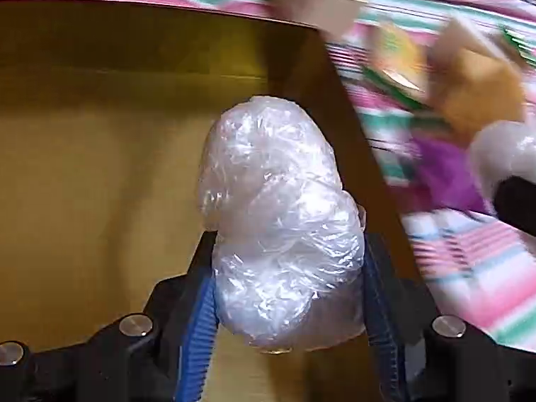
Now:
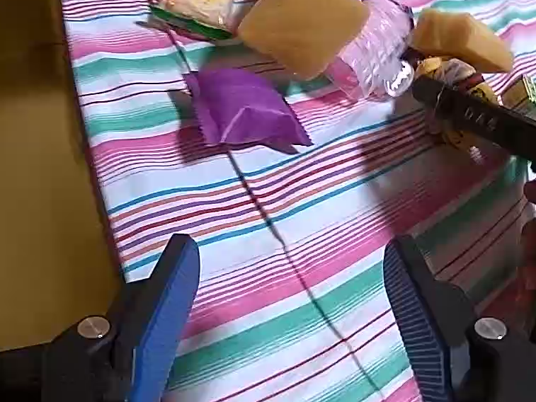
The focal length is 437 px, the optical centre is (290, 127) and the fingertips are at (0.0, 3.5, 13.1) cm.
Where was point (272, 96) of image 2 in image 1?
[475, 174]
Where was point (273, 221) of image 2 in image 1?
[475, 273]
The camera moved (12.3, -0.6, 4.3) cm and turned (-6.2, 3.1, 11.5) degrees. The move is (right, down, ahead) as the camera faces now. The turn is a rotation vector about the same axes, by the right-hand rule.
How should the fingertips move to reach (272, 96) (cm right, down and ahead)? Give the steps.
In image 1: (475, 174)
Lens distortion: too large to triangulate
Depth by eye ≈ 24.4 cm
Right of the camera = (x - centre x) * depth / focal length = (272 - 290) * 24.4 / 437 = -1.0 cm
Down from the camera = (y - centre y) * depth / focal length = (96 - 127) * 24.4 / 437 = -1.7 cm
Offset = (right, down, depth) - fingertips = (-1.0, -1.7, 24.4) - (0.0, 3.5, 13.1) = (-1.0, -5.2, 11.3) cm
If I closed now, would that point be between the fingertips? no
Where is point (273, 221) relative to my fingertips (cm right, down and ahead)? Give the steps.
In image 1: (475, 273)
Lens distortion: too large to triangulate
Depth by eye ≈ 22.2 cm
Right of the camera = (x - centre x) * depth / focal length = (273 - 290) * 22.2 / 437 = -0.9 cm
Down from the camera = (y - centre y) * depth / focal length = (221 - 127) * 22.2 / 437 = 4.8 cm
Offset = (right, down, depth) - fingertips = (-0.9, 4.8, 22.2) - (0.0, 3.5, 13.1) = (-0.9, 1.3, 9.1) cm
If I closed now, would that point be between the fingertips? no
